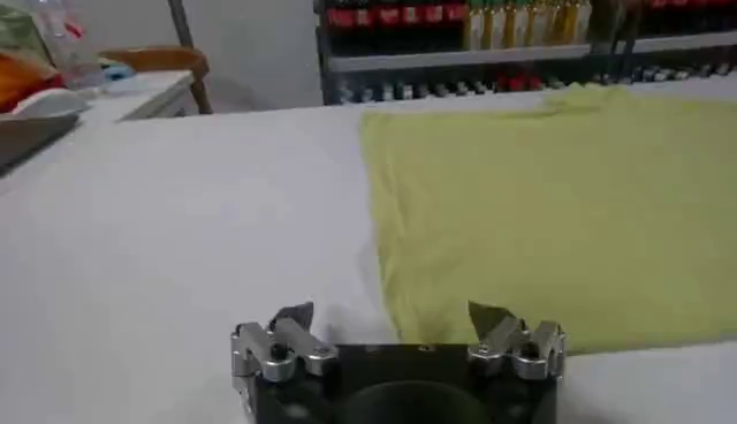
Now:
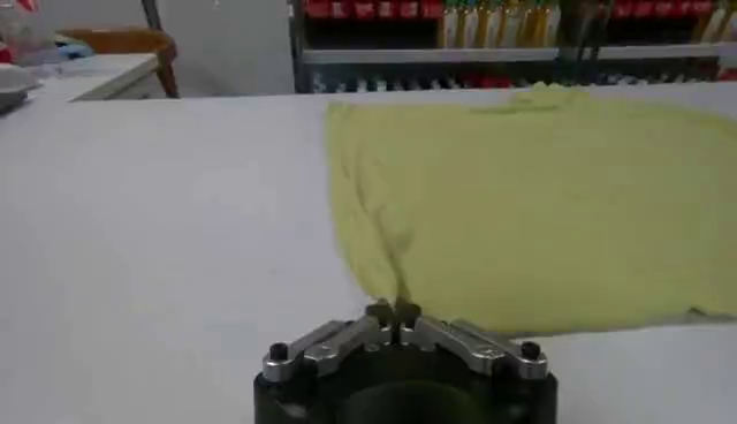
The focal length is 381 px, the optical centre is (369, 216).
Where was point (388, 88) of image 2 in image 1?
[415, 92]
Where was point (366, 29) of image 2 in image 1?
[392, 35]
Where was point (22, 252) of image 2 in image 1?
[85, 271]
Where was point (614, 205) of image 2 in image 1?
[668, 211]
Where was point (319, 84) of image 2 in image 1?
[346, 91]
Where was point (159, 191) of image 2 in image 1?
[205, 208]
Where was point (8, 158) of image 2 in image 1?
[66, 179]
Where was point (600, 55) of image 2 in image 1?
[635, 49]
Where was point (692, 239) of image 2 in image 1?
out of view
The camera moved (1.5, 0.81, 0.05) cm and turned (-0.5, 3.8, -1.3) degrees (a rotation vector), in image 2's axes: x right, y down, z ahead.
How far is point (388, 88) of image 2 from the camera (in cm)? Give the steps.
Match in image 1: (415, 92)
Lens distortion: small
With the camera's turn undone = (415, 92) rotated by (0.5, -3.8, 1.3) degrees = (392, 90)
Shift in x = 392 - 388 = 4 px, too small to triangulate
Depth by eye ≈ 143.1 cm
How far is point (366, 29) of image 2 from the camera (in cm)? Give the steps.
Match in image 1: (392, 35)
Lens distortion: small
With the camera's turn undone = (392, 35) rotated by (0.5, -3.8, 1.3) degrees = (371, 32)
Shift in x = 371 - 366 = 5 px, too small to triangulate
Depth by eye ≈ 125.9 cm
